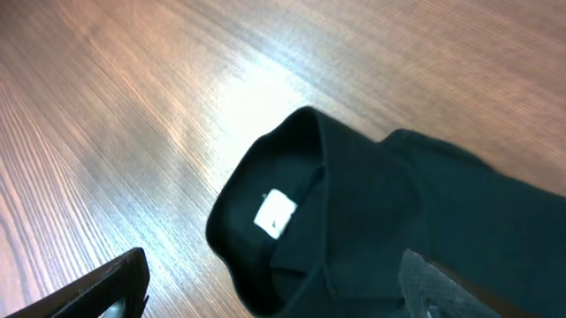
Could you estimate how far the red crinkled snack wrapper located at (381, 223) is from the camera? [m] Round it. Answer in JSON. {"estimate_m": null}
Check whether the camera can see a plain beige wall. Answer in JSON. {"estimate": false}
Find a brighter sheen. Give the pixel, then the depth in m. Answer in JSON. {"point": [256, 79], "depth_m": 0.29}
